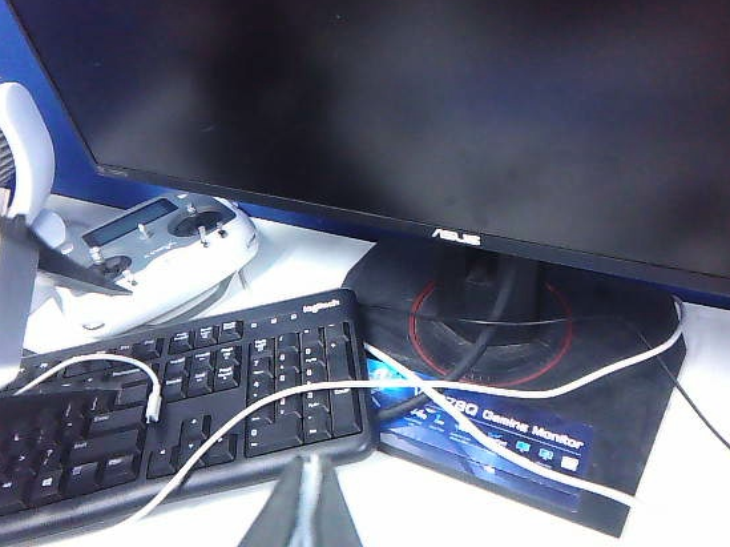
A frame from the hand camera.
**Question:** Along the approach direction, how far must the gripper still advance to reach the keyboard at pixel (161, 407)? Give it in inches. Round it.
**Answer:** approx. 9 in

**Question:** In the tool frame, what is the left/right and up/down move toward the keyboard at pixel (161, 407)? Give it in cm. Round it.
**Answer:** 14 cm to the left and 25 cm down

